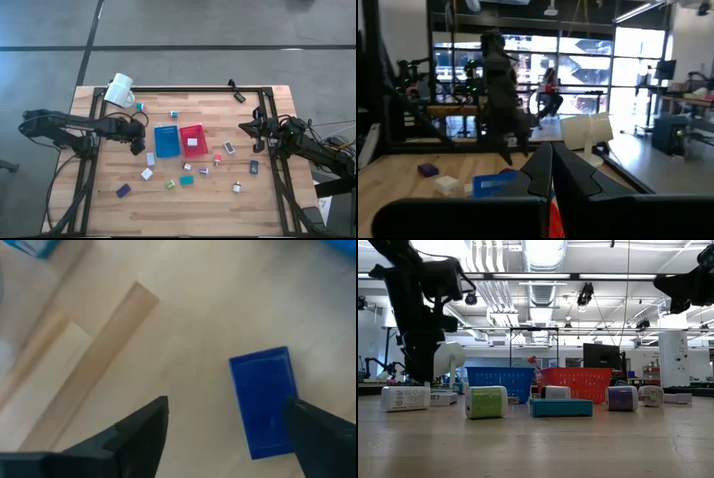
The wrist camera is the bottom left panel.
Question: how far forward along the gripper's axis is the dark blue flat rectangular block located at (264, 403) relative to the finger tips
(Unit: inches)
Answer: roughly 0.9 in

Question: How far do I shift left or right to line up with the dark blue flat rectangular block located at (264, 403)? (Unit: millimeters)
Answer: 25 mm right

